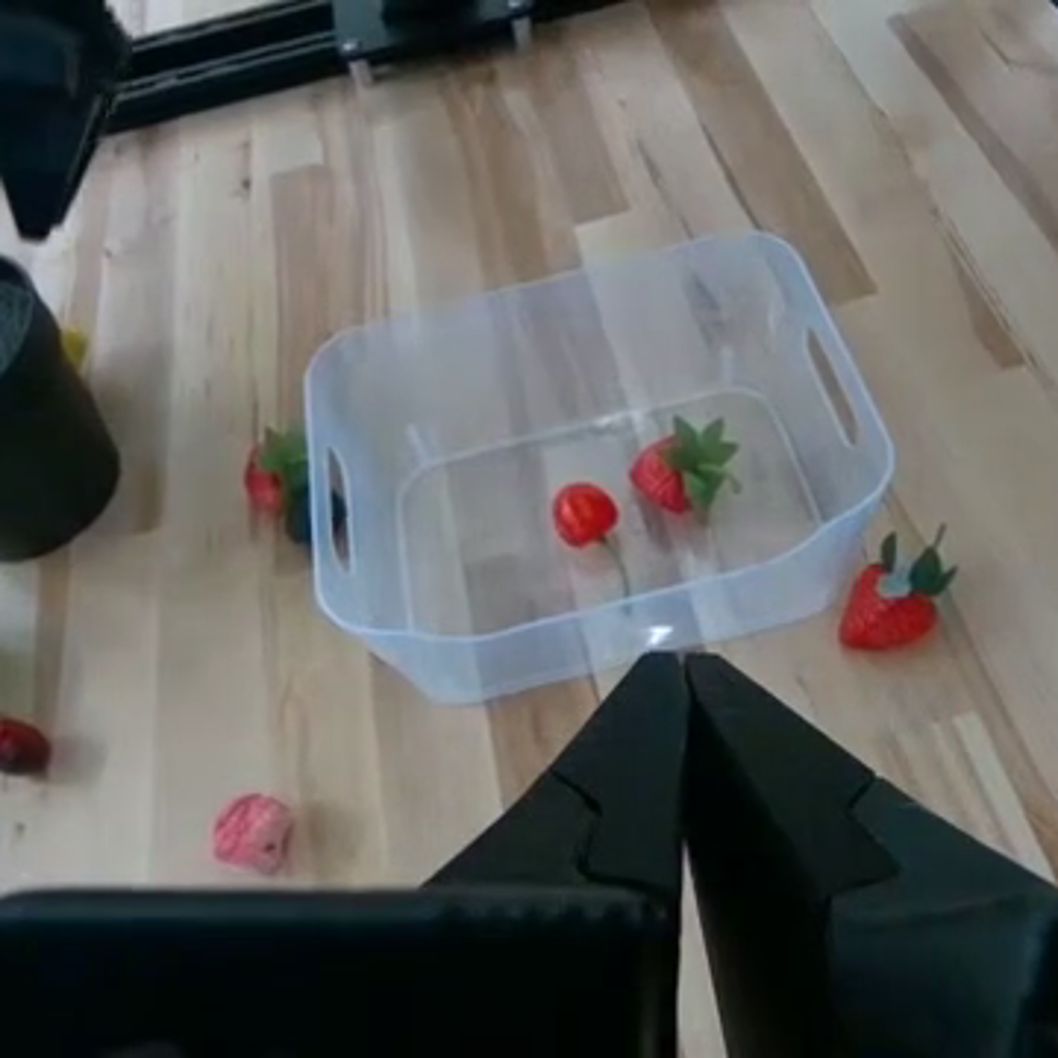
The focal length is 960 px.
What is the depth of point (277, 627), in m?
0.39
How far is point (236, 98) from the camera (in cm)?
60.8
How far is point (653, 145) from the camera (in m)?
0.53
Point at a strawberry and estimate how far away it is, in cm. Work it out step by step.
Position in the image: (886, 621)
Edge pixels: (862, 573), (933, 601)
Span in pixels = sqrt((933 - 862)^2 + (601 - 573)^2) = 76 px
Real span ≈ 2.7 cm
Depth = focal length * real span / span in pixels = 960 * 2.7 / 76 = 34.1 cm
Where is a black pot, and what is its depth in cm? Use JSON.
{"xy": [4, 483], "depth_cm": 38.5}
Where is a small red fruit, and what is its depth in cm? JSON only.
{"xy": [10, 747], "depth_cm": 36.2}
